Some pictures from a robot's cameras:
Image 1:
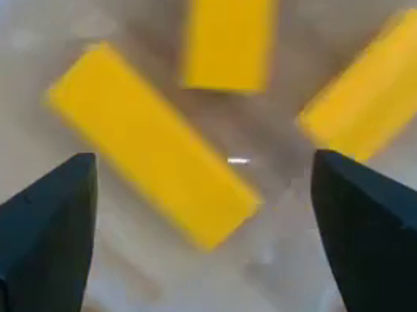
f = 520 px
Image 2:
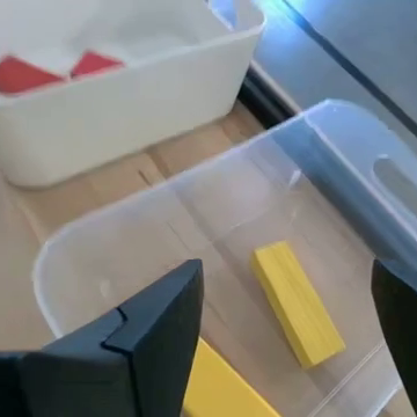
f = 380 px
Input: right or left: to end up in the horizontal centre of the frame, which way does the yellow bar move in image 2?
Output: left
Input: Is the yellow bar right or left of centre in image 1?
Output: left
